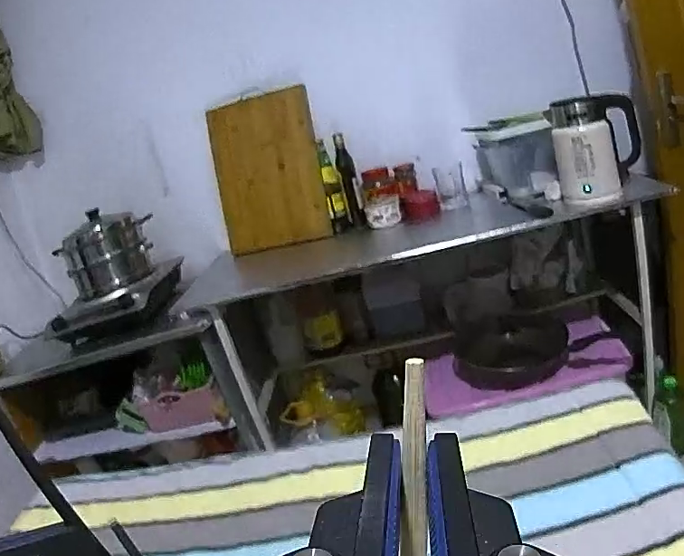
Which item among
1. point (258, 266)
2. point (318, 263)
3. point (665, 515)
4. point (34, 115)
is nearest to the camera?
point (665, 515)

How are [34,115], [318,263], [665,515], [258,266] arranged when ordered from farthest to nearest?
1. [34,115]
2. [258,266]
3. [318,263]
4. [665,515]

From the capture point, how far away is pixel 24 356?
1.405 metres

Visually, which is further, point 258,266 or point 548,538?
point 258,266

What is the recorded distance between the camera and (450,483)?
0.323ft

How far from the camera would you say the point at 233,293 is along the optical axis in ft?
4.092

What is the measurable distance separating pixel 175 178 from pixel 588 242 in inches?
48.87

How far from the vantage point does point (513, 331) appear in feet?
4.465

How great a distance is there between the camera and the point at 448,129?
5.033ft

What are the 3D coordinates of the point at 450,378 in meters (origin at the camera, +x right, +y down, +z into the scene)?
(0.279, 0.262, 1.414)

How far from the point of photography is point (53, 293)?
5.579ft

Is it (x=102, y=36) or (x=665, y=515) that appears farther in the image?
(x=102, y=36)

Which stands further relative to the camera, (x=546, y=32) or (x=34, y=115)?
(x=34, y=115)

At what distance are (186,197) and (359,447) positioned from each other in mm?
1242

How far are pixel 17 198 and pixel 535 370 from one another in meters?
1.665

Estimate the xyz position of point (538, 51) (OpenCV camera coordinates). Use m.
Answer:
(0.554, -0.669, 1.455)

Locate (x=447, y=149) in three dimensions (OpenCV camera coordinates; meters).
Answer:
(0.296, -0.369, 1.550)

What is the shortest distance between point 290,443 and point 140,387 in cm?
43.2

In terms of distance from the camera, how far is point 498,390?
1.276m

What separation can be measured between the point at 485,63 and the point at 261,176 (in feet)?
2.339

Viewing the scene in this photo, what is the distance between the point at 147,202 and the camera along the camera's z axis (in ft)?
5.391

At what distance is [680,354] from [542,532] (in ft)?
3.978

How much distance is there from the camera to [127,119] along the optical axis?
5.171 feet
